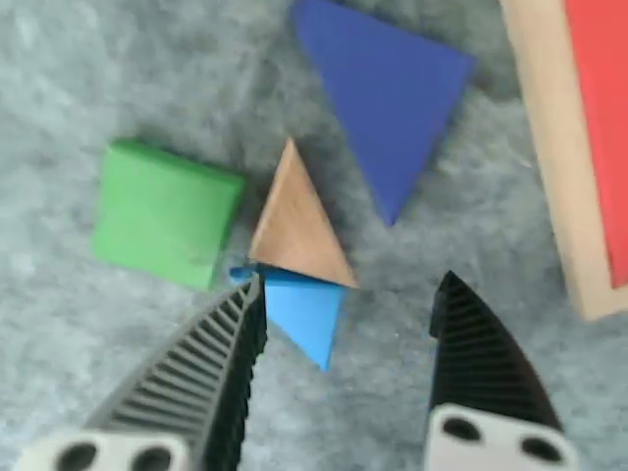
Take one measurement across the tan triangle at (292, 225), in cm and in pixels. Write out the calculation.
True size ~ 2.1 cm
Endpoints: (250, 245), (324, 211)
Size in the image = sqrt((324 - 250)**2 + (245 - 211)**2) = 81 px
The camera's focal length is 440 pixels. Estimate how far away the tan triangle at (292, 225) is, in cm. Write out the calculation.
Depth = focal length * true size / size in the image = 440 * 2.1 / 81 = 11.4 cm
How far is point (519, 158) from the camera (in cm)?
11.3
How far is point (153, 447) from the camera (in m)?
0.068
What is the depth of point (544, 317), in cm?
13.7
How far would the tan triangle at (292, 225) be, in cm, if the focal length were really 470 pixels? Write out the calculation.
Depth = focal length * true size / size in the image = 470 * 2.1 / 81 = 12.2 cm
